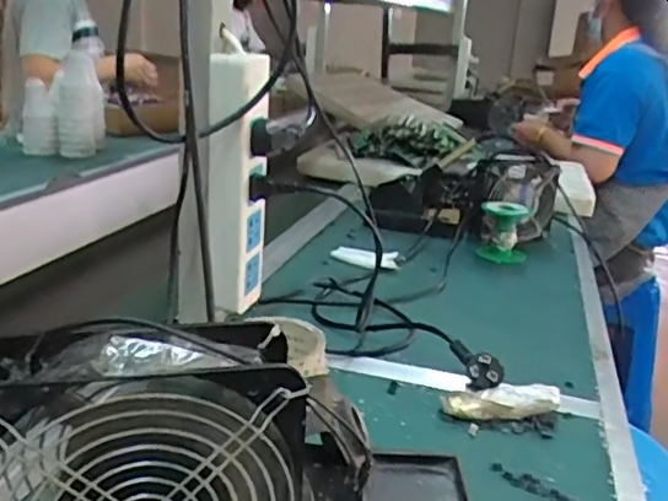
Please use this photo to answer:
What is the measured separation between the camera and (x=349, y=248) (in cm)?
95.9

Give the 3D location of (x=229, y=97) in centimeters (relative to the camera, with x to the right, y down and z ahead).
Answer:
(-8.5, -12.4, 56.2)

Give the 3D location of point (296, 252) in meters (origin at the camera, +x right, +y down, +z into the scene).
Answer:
(-0.050, 0.002, 0.931)

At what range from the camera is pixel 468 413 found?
55.5 cm

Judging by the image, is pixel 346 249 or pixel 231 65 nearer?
pixel 231 65

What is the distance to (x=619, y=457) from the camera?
0.52 m

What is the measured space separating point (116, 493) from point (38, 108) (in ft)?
4.29

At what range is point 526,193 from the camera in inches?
41.52

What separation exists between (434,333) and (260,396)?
13.81 inches

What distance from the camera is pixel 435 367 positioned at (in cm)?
64.9

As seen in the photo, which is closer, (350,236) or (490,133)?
(350,236)

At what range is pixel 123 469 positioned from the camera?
30.5cm

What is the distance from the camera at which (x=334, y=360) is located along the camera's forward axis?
633 mm

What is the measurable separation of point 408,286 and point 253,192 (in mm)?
350

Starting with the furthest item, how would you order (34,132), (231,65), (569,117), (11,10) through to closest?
(11,10) > (569,117) > (34,132) > (231,65)

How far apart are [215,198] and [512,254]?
1.748ft

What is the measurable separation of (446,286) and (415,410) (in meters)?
0.29

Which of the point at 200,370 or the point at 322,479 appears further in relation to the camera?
the point at 322,479

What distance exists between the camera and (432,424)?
54.7 cm

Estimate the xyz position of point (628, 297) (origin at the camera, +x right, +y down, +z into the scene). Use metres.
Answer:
(0.727, 0.117, 1.712)

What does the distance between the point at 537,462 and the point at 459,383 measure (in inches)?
5.01

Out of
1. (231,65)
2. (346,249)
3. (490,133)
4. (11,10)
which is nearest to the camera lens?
(231,65)

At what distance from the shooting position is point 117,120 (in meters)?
1.70
